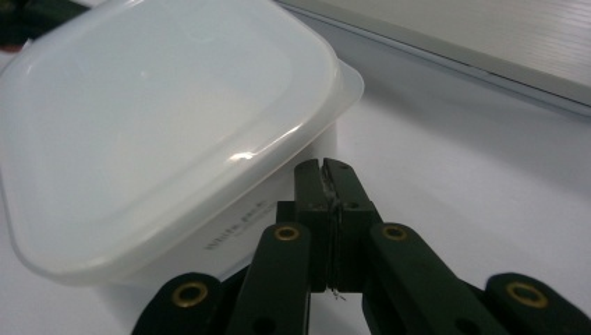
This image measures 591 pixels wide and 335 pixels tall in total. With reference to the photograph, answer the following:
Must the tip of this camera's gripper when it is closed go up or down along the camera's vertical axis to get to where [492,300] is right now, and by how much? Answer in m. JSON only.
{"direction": "down", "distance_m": 0.019}

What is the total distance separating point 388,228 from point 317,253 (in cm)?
1.9

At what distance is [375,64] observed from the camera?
183 millimetres

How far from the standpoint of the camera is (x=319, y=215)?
78mm

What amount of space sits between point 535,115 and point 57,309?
25.1cm

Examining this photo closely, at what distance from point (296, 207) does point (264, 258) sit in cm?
2.0

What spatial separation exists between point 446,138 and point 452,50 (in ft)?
0.16

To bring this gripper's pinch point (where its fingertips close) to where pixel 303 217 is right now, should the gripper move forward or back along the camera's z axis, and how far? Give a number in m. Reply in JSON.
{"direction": "back", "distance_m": 0.035}

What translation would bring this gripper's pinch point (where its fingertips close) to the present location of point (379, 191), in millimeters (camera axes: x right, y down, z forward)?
(32, 5, 32)

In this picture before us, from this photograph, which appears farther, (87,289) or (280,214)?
(87,289)

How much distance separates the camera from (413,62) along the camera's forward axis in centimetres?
17.9

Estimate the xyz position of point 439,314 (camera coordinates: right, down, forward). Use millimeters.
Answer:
(23, 23, 48)

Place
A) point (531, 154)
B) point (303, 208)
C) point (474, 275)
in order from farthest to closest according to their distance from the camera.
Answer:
point (531, 154) > point (474, 275) > point (303, 208)

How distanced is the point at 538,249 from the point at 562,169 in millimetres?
41

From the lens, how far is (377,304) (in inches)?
2.65

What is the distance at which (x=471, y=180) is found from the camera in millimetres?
140

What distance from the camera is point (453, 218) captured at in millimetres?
133

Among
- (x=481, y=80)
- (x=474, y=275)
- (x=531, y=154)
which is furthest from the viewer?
(x=481, y=80)

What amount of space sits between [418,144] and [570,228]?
2.71 inches

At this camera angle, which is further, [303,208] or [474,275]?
[474,275]

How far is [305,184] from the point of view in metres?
0.09

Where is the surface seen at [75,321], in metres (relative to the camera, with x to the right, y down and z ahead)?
(-0.101, 0.072, 0.139)

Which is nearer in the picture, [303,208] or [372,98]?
[303,208]

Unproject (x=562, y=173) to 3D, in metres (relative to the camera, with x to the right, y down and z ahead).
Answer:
(0.119, 0.003, 0.134)

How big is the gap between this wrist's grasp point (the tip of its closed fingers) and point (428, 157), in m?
0.07

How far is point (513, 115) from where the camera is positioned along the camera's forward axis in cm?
15.2

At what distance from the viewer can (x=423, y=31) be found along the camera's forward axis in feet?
0.55
